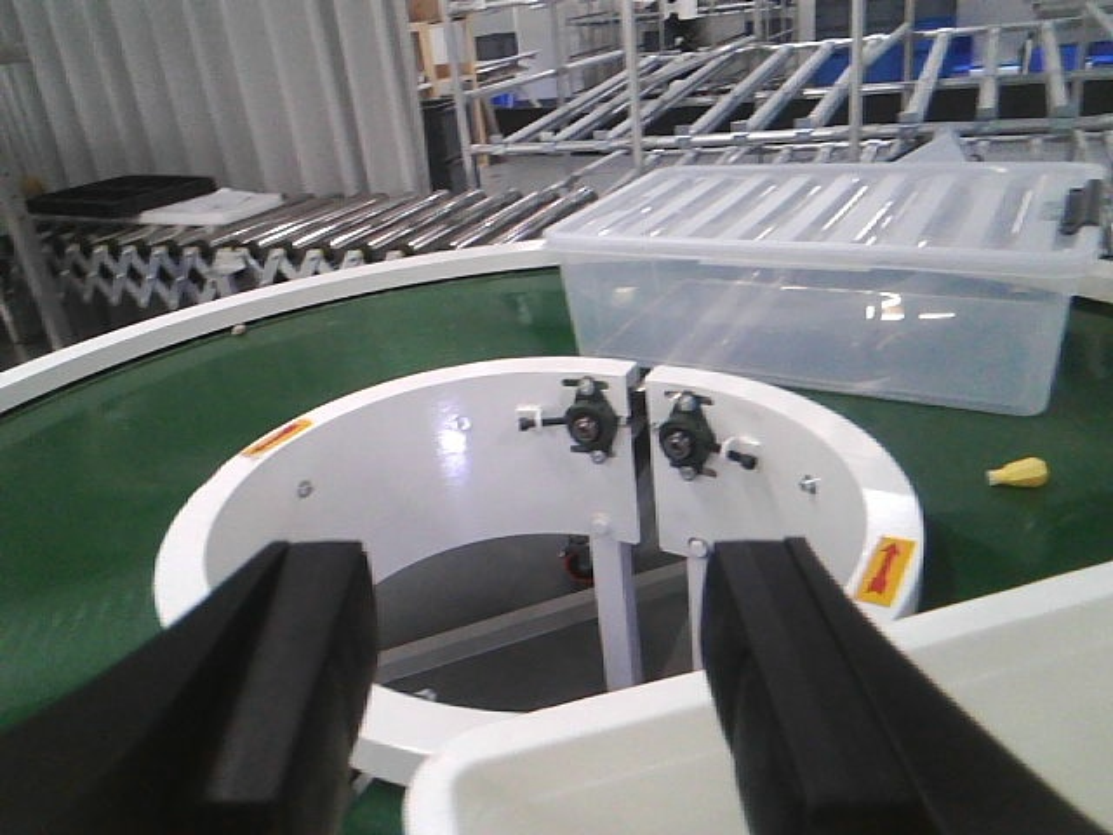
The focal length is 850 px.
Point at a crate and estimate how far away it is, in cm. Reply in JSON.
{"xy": [917, 282], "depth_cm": 86.2}
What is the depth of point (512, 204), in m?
2.252
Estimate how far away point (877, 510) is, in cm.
68.7
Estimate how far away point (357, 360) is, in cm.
123.6
